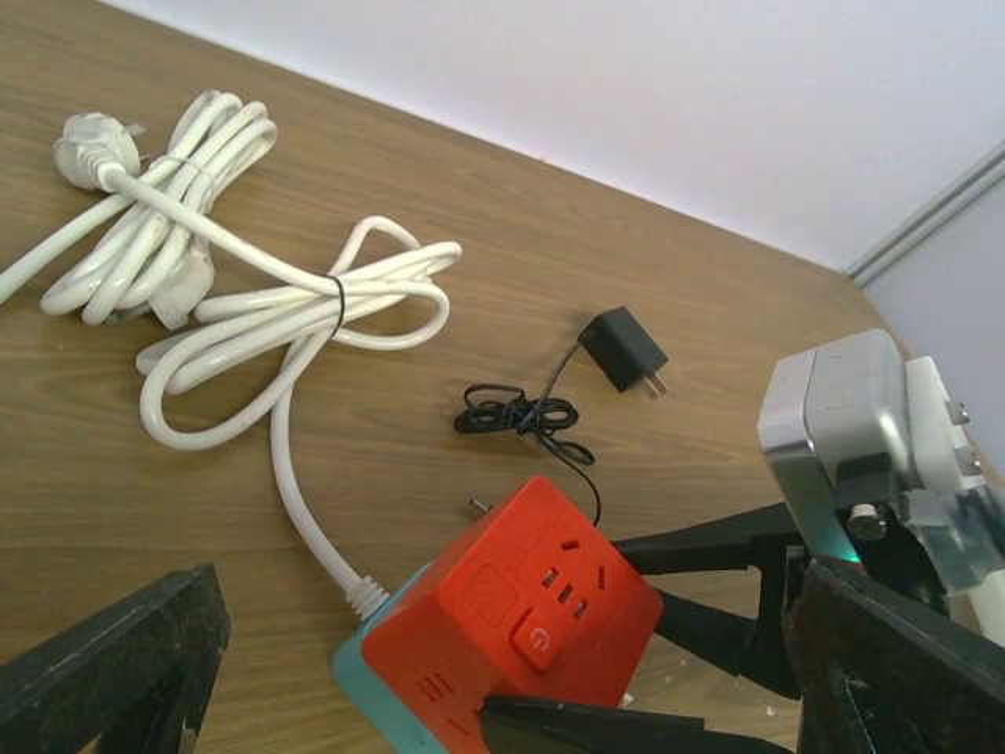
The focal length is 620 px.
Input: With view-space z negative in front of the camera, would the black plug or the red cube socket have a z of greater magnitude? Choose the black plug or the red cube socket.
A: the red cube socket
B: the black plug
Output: B
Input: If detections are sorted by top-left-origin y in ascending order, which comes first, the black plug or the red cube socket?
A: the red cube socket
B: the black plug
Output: B
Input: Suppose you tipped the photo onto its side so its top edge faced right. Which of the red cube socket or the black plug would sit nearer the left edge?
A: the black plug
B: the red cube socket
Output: B
